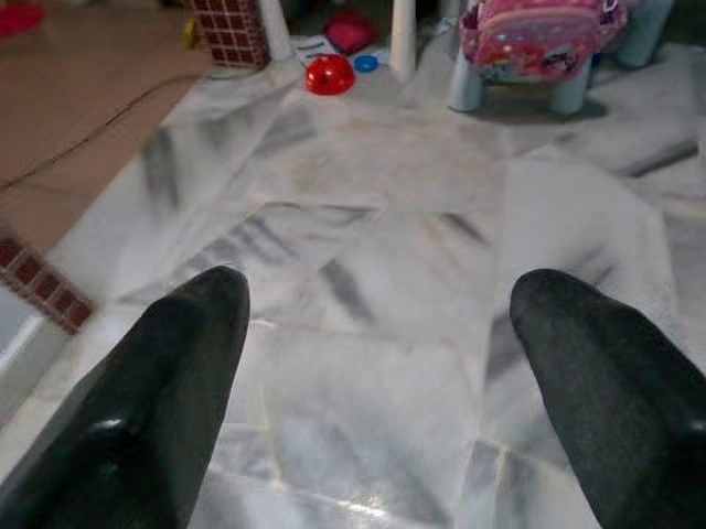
i need the depth for the pink backpack
Round it. Say it as you would aloud. (Use 'null' if it's out of view.) eighty-eight centimetres
please estimate depth for the surface at (116, 354)
Round it. Say it as you would aloud. seven centimetres
In terms of distance from the camera, by what margin does the surface at (479, 127) exceed the surface at (267, 462)? Round it. Say it as you would aloud. forty-two centimetres
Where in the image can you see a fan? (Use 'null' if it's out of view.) null
